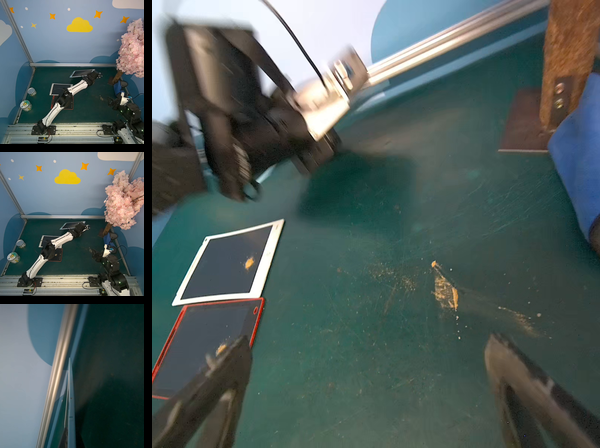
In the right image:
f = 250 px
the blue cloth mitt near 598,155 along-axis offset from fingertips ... 7.5in
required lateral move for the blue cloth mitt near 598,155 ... right
